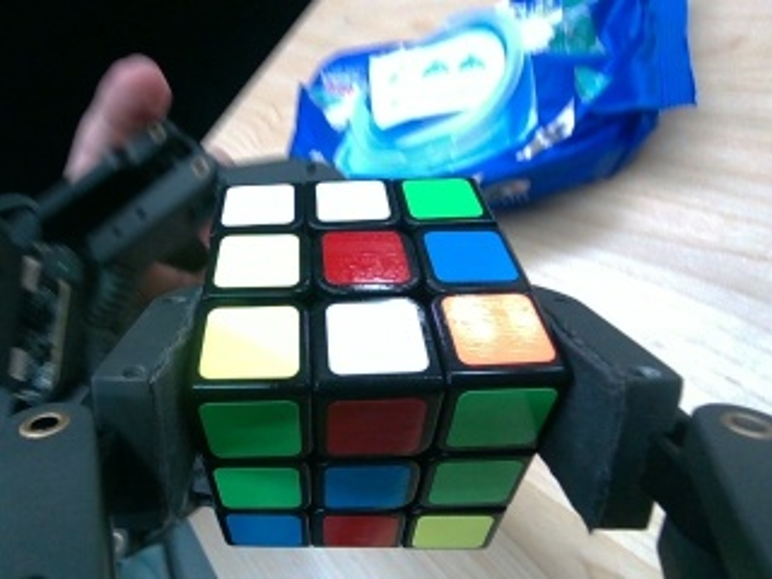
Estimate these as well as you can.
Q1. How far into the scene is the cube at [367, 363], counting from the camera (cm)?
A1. Roughly 7.8 cm from the viewpoint.

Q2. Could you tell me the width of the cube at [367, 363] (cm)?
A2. The cube at [367, 363]: about 5.6 cm.

